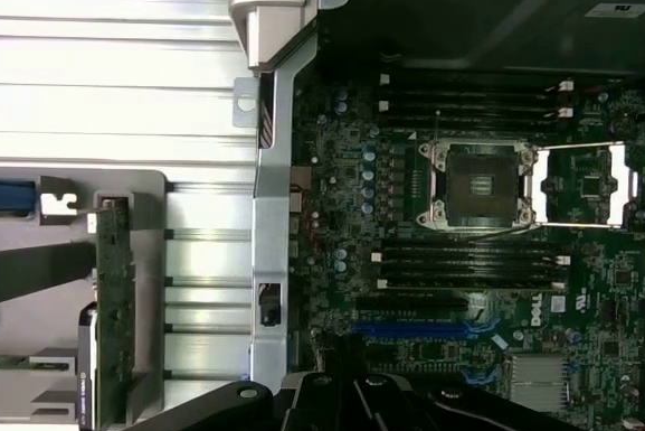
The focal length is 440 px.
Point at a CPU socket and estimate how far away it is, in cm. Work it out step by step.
Location: (481, 186)
Edges: (430, 184), (529, 187)
Size in pixels = √((529 − 430)² + (187 − 184)²) = 99 px
Physical size ≈ 7.9 cm
Distance = focal length × physical size / size in pixels = 440 × 7.9 / 99 = 35.1 cm
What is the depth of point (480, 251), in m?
0.353
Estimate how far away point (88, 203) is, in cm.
36.2
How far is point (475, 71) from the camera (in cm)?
34.8
